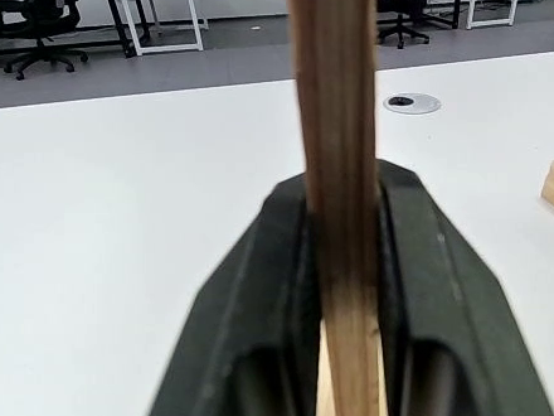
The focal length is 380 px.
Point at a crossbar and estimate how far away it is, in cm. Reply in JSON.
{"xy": [338, 168], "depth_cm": 6.5}
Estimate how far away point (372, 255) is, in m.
0.071
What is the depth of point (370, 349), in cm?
8.3
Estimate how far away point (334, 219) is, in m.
0.068
